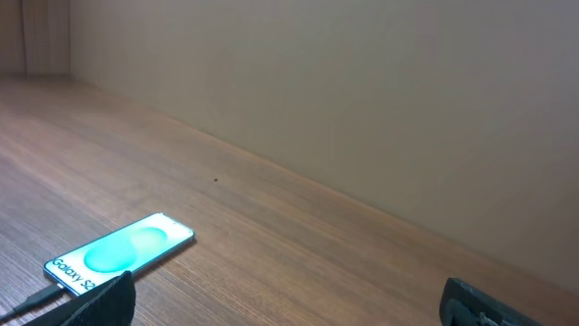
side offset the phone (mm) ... left 175
